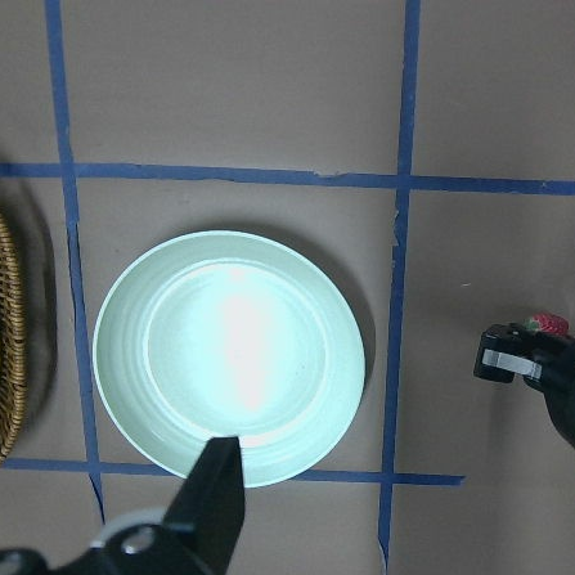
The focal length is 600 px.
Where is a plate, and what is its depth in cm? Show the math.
Position in the image: (227, 337)
Edge pixels: (94, 336), (363, 377)
Size in pixels = √((363 − 94)² + (377 − 336)²) = 272 px
True size ≈ 19.6 cm
Distance from the camera = focal length × true size / size in pixels = 600 × 19.6 / 272 = 43.2 cm
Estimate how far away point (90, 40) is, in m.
0.40
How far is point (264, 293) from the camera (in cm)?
44.1
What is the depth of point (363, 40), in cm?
40.2
